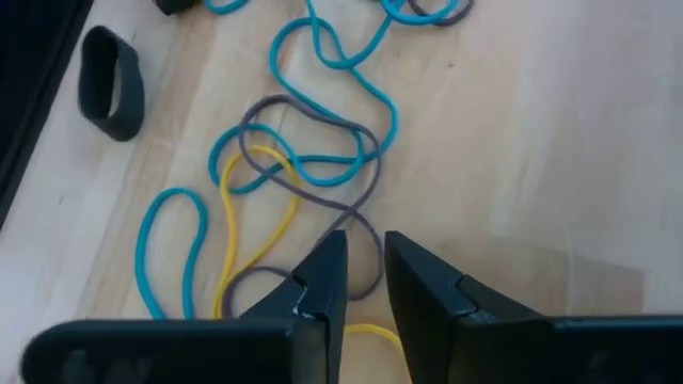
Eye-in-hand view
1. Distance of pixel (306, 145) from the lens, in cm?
13.6 cm
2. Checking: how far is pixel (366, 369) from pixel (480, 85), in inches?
4.1 in
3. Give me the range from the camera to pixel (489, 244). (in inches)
4.3 in
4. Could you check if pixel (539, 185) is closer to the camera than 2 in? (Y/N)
N
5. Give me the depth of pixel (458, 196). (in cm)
11.5 cm
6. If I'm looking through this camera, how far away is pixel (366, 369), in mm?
111 mm
